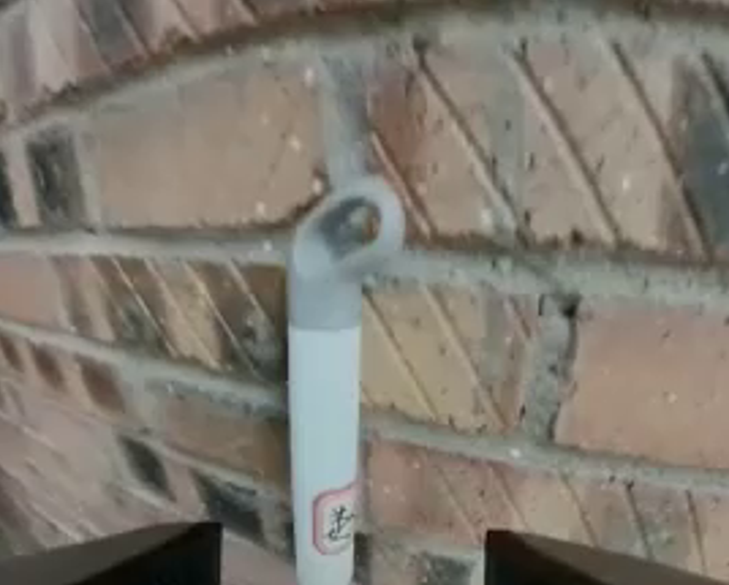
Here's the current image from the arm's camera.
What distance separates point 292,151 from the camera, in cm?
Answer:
11.9 cm.
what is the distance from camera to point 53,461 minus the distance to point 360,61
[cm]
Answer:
19.8 cm.
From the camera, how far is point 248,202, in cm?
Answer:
13.0 cm.
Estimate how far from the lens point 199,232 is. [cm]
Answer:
14.2 cm.
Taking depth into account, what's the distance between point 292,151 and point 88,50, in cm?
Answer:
10.4 cm.
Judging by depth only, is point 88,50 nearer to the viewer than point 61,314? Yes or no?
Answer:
Yes.
